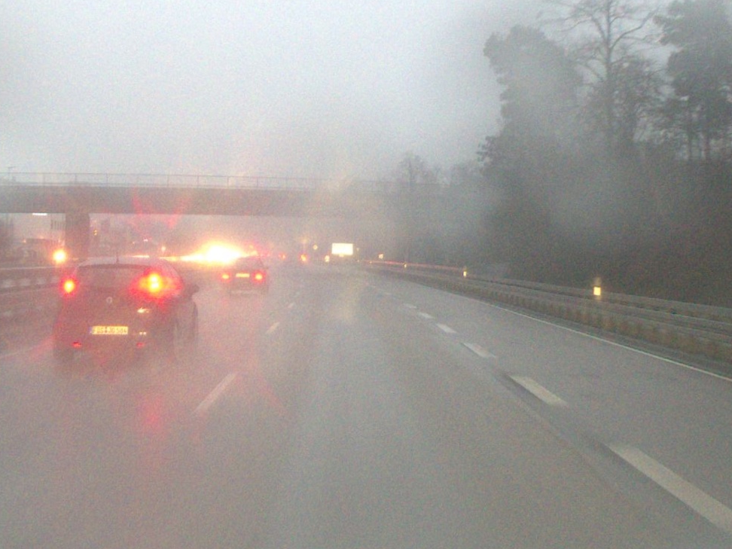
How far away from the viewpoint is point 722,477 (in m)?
8.83

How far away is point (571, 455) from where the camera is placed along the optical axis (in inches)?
377

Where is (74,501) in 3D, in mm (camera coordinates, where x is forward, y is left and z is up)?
(7800, 1854, -1375)

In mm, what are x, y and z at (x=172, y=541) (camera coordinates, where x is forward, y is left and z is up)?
(6522, 1027, -1350)

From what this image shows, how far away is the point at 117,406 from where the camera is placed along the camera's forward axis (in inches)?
597

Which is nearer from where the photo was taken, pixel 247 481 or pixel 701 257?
pixel 247 481

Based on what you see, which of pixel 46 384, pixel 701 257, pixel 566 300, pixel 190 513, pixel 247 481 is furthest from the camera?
pixel 701 257

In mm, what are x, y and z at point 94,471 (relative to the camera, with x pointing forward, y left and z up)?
(8784, 1947, -1339)

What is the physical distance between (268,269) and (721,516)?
122 feet

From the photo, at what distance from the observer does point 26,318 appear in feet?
49.2

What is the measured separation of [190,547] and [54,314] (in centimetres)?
914

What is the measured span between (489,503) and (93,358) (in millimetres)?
8368

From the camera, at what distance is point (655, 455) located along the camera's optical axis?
9538mm

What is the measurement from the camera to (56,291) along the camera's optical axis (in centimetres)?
1517

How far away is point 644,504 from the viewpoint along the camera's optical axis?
25.3ft

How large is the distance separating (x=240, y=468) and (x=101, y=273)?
22.5 feet

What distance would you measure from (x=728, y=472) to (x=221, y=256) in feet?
117

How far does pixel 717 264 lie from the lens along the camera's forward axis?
40503mm

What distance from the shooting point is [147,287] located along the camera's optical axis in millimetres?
15489

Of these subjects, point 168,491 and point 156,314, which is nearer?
point 168,491

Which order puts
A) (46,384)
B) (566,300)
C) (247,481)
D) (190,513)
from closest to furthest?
(190,513) < (247,481) < (46,384) < (566,300)

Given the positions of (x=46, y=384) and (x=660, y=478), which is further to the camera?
(x=46, y=384)

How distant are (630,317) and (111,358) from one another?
17.7m
